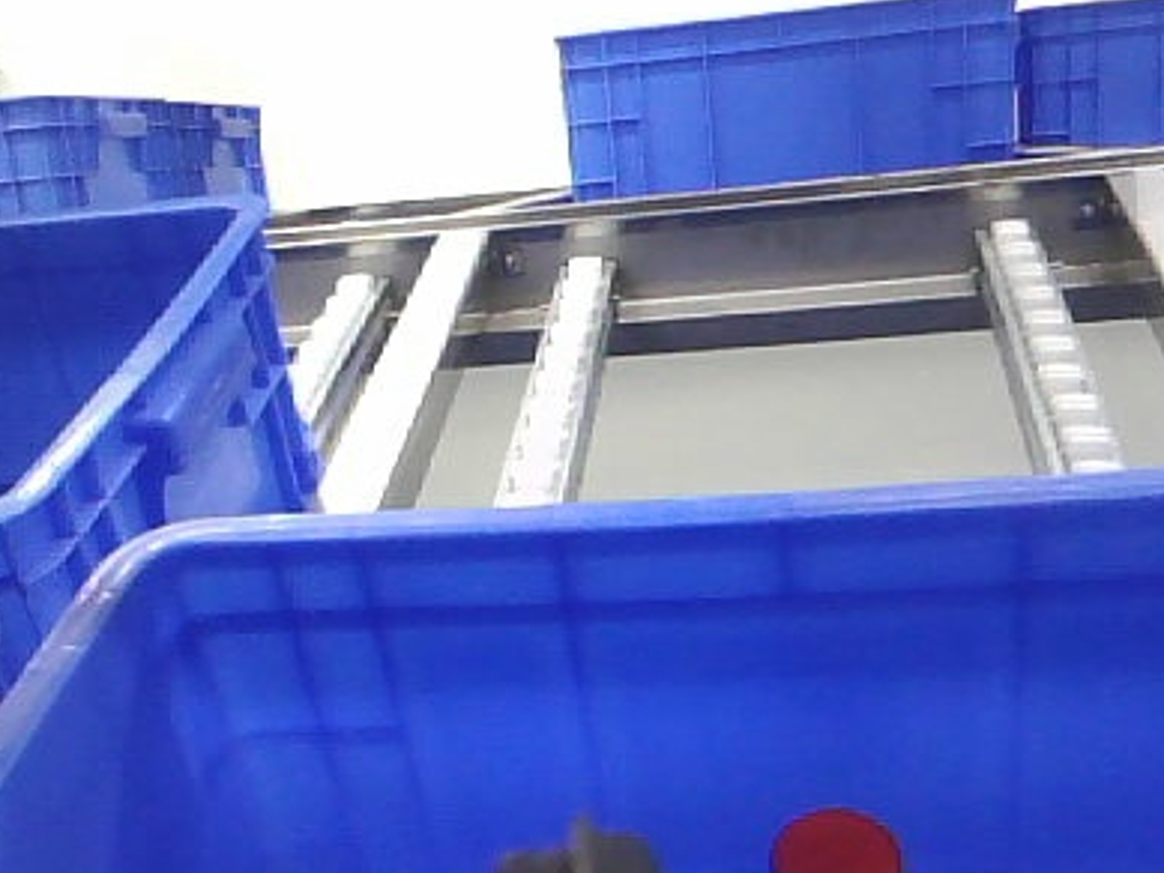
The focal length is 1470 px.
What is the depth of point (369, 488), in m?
0.80
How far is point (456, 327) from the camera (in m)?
1.00
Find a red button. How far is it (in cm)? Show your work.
Position in the image: (836, 856)
Edge pixels: (773, 861), (899, 861)
Size in the image = 899 - 773 = 126 px
Physical size ~ 3.6 cm
Depth = focal length * physical size / size in the image = 1470 * 3.6 / 126 = 42.0 cm
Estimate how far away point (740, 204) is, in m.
1.09
